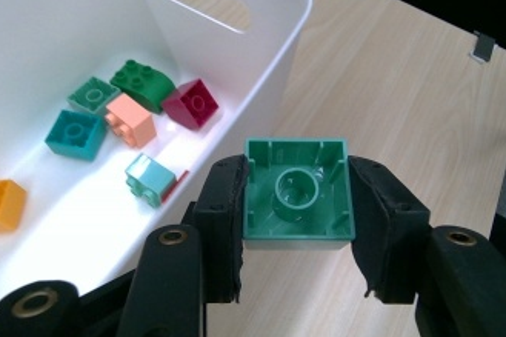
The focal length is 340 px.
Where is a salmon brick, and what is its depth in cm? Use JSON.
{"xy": [131, 120], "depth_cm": 26.1}
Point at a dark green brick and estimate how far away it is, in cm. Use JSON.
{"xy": [142, 83], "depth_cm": 28.9}
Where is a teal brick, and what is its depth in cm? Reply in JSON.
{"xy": [74, 133], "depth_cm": 26.7}
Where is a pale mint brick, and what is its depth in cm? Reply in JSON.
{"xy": [149, 177], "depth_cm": 23.9}
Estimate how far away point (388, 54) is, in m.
0.385
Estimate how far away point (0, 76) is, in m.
0.227
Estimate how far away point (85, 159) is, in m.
0.268
